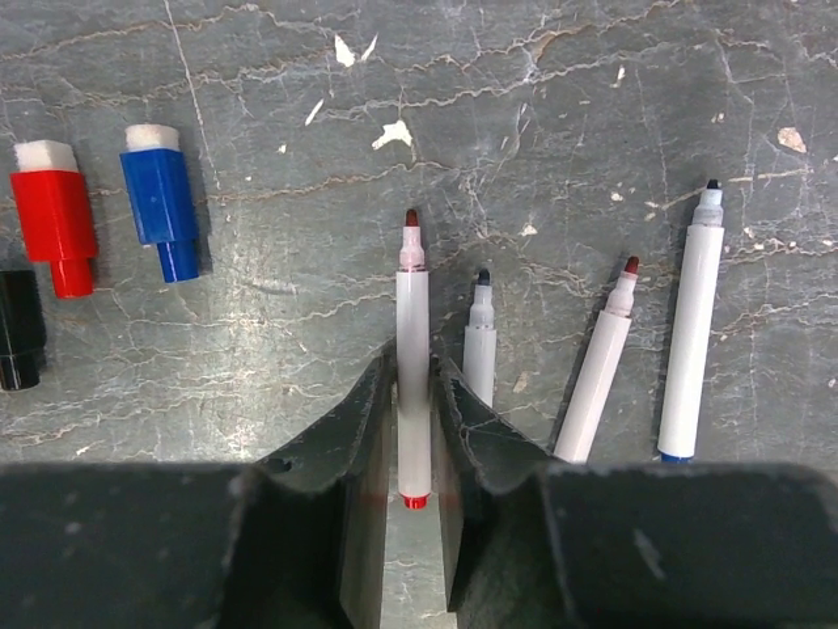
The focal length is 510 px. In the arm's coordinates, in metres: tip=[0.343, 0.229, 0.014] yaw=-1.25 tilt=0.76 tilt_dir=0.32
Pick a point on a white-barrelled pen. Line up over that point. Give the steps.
White-barrelled pen: pixel (411, 278)
Where the gripper would land: (412, 373)
Offset right in the picture ≈ 0.000 m
Offset up in the picture ≈ 0.028 m
Picture right, in the arm's axes = (cos(yaw), sin(yaw)) = (cos(-1.25), sin(-1.25)) = (0.315, -0.949)
Picture up, in the arm's axes = (-sin(yaw), cos(yaw)) = (0.949, 0.315)
Move = offset right × picture right + offset up × picture up = 0.000 × (0.315, -0.949) + 0.028 × (0.949, 0.315) = (0.027, 0.009) m
New position = tip + move = (0.343, 0.229) + (0.027, 0.009) = (0.370, 0.238) m
Length of the move = √(0.027² + 0.009²) = 0.028 m
Lined up before moving (within 0.02 m)? 0.028 ≥ 0.02, so no
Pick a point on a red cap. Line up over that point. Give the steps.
Red cap: pixel (50, 197)
Where the gripper would land: (412, 373)
Offset right in the picture ≈ -0.093 m
Offset up in the picture ≈ 0.050 m
Picture right, in the arm's axes = (cos(yaw), sin(yaw)) = (cos(-1.25), sin(-1.25)) = (0.315, -0.949)
Picture up, in the arm's axes = (-sin(yaw), cos(yaw)) = (0.949, 0.315)
Move = offset right × picture right + offset up × picture up = -0.093 × (0.315, -0.949) + 0.050 × (0.949, 0.315) = (0.018, 0.104) m
New position = tip + move = (0.343, 0.229) + (0.018, 0.104) = (0.361, 0.333) m
Length of the move = √(0.018² + 0.104²) = 0.106 m
Lined up before moving (within 0.02 m)? 0.106 ≥ 0.02, so no
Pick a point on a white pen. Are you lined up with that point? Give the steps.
White pen: pixel (702, 252)
Where the gripper would land: (412, 373)
Offset right in the picture ≈ 0.080 m
Offset up in the picture ≈ 0.035 m
Picture right, in the arm's axes = (cos(yaw), sin(yaw)) = (cos(-1.25), sin(-1.25)) = (0.315, -0.949)
Picture up, in the arm's axes = (-sin(yaw), cos(yaw)) = (0.949, 0.315)
Move = offset right × picture right + offset up × picture up = 0.080 × (0.315, -0.949) + 0.035 × (0.949, 0.315) = (0.058, -0.065) m
New position = tip + move = (0.343, 0.229) + (0.058, -0.065) = (0.401, 0.164) m
Length of the move = √(0.058² + (-0.065)²) = 0.087 m
Lined up (within 0.02 m)? 0.087 ≥ 0.02, so no
